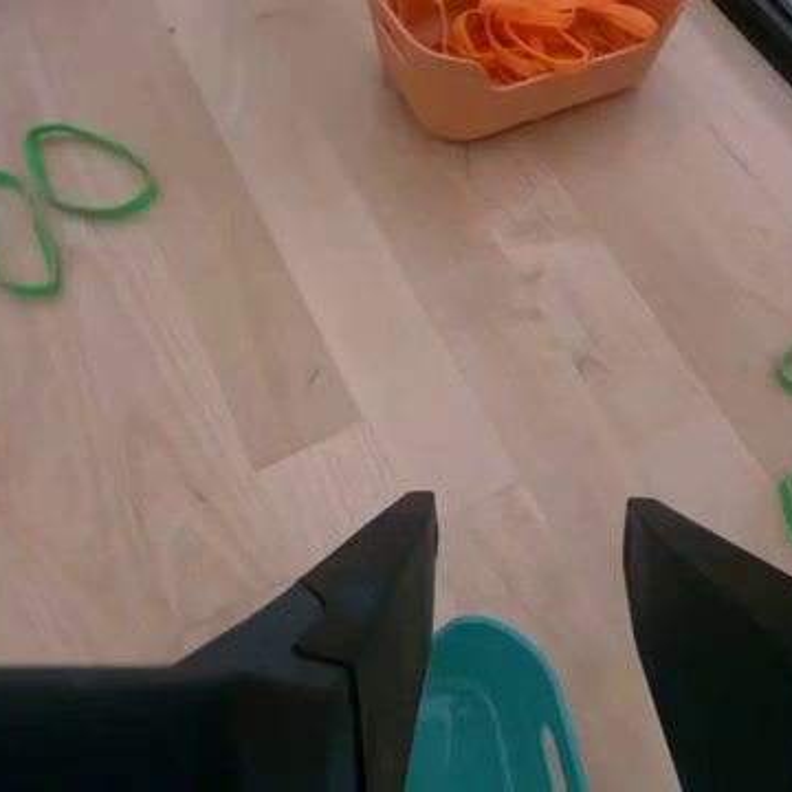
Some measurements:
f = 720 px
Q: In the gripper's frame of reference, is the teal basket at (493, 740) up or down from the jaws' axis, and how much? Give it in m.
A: The gripper's vertical error to the teal basket at (493, 740), expressed in its own frame, is 0.14 m down.
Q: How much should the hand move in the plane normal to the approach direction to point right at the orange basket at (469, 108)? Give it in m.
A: Shift 0.01 m to the left and 0.06 m up.
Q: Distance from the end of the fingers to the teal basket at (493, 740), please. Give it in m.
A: That's about 0.16 m.
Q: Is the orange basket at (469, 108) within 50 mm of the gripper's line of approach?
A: No.
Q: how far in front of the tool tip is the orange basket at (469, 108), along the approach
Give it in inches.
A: I'd say 10 in.
